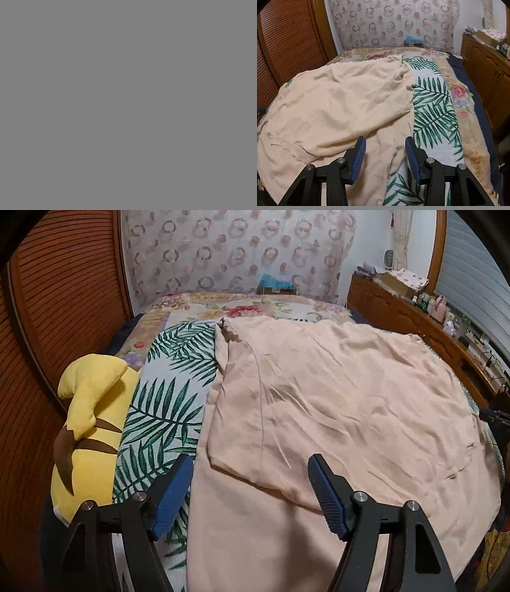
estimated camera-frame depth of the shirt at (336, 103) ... 21 cm
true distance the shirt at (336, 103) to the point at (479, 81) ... 158 cm
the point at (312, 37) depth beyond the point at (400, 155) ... 79 cm
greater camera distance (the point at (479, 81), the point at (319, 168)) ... the point at (479, 81)
